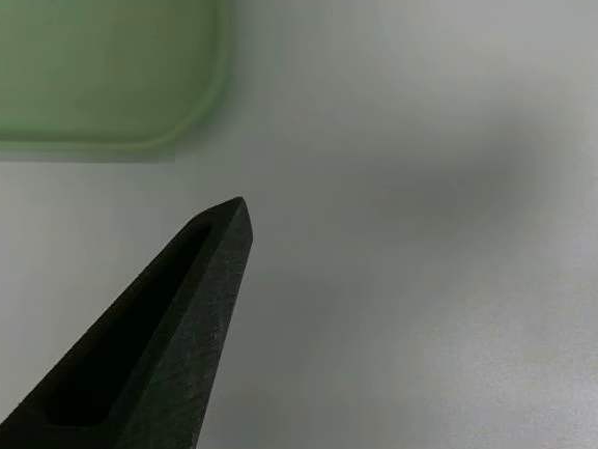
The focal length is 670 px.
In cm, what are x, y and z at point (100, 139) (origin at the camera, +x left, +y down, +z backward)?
(6.7, -2.9, -25.4)

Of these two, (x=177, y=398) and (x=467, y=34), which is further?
(x=467, y=34)

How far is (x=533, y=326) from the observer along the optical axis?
0.737 ft

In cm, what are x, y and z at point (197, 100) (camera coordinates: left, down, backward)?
(3.3, -4.3, -24.6)

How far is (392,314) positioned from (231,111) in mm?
90

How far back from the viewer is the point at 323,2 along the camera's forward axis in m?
0.238

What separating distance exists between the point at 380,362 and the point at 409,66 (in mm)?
104

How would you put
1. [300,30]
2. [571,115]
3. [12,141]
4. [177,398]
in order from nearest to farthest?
[177,398]
[571,115]
[300,30]
[12,141]

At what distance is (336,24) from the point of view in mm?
237

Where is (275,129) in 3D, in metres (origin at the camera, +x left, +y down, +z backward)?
(0.007, -0.033, -0.243)

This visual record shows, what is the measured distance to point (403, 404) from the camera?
23.6 centimetres

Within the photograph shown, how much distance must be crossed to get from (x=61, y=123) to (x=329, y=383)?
5.11 inches

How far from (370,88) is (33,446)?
0.596 feet

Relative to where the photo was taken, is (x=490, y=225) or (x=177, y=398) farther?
(x=490, y=225)

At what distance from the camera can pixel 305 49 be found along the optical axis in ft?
0.786

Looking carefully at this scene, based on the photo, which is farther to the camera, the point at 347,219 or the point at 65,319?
the point at 65,319

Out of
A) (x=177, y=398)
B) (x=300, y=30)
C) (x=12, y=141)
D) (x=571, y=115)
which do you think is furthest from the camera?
(x=12, y=141)

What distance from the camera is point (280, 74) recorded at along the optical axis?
0.242 m

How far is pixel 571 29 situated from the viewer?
219 millimetres

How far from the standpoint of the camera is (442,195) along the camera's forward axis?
9.08 inches

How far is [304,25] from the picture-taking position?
0.786ft

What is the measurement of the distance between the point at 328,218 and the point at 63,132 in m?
0.096
